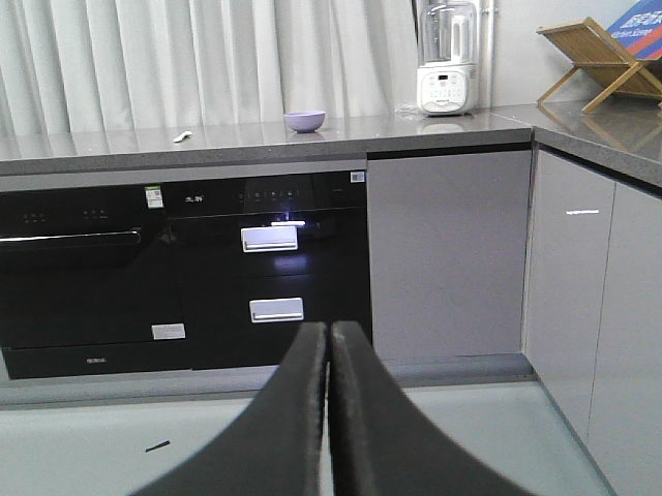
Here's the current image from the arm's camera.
**Question:** From where this photo was taken, how far away is the point at x=154, y=96?
A. 2.02 metres
B. 2.88 metres
**Answer:** A. 2.02 metres

**Question:** Which object has the greater depth, the point at x=541, y=149 or the point at x=618, y=237?
A. the point at x=541, y=149
B. the point at x=618, y=237
**Answer:** A. the point at x=541, y=149

**Question:** Identify whichever of the point at x=449, y=135 and the point at x=468, y=382 lies farther from the camera.
A. the point at x=468, y=382
B. the point at x=449, y=135
**Answer:** A. the point at x=468, y=382

**Question:** whats closer to the camera the point at x=362, y=262 or the point at x=130, y=136
A. the point at x=362, y=262
B. the point at x=130, y=136
**Answer:** A. the point at x=362, y=262

**Question:** How long would a straight line from the point at x=130, y=136 to the point at x=154, y=96 be?
A. 0.15 metres
B. 0.07 metres
C. 0.31 metres
D. 0.66 metres
**Answer:** C. 0.31 metres

**Question:** I need the actual distance from the point at x=449, y=135 to the point at x=468, y=382, not the on-screen one.
A. 0.17 metres
B. 0.48 metres
C. 0.29 metres
D. 0.81 metres
**Answer:** D. 0.81 metres

